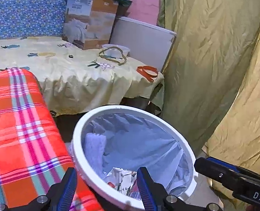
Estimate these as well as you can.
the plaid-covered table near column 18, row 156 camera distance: 0.146 meters
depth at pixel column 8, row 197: 0.097 meters
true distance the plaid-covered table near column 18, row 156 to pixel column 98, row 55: 0.992 meters
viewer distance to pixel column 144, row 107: 1.174 meters
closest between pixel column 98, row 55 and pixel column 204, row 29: pixel column 204, row 29
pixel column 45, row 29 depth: 1.154 meters
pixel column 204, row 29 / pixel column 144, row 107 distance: 0.761 meters
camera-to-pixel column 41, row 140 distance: 0.184 meters
